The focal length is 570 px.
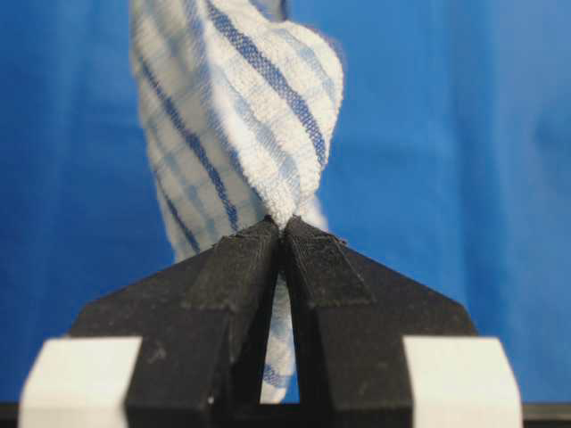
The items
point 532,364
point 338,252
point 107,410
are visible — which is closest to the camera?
point 107,410

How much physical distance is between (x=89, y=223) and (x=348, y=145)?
186mm

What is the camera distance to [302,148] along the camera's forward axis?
0.504 feet

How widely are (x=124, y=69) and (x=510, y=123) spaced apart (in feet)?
0.935

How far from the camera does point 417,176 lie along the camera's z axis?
1.287ft

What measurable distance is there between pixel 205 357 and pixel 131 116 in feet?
1.165

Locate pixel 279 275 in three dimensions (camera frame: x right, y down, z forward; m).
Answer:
(0.001, 0.018, 0.156)

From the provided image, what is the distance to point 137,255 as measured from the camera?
37.6 cm

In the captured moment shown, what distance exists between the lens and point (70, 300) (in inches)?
14.40

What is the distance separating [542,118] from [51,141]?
35.0 cm

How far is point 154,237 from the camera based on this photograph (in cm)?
38.0

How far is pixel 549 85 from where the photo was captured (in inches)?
16.13

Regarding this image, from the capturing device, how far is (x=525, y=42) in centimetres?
42.2

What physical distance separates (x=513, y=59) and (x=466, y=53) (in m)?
0.035

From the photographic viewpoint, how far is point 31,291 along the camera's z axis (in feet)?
1.204

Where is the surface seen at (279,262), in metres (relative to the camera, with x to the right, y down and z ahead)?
(0.001, 0.014, 0.156)

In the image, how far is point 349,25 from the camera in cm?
43.3

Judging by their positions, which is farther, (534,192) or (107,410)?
(534,192)

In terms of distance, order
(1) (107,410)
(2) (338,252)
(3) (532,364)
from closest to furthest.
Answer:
(1) (107,410) → (2) (338,252) → (3) (532,364)

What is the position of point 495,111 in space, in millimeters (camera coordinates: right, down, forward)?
(157, -71, 405)

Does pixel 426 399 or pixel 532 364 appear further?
pixel 532 364

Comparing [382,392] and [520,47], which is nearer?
[382,392]

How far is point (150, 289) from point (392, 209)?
0.990 ft
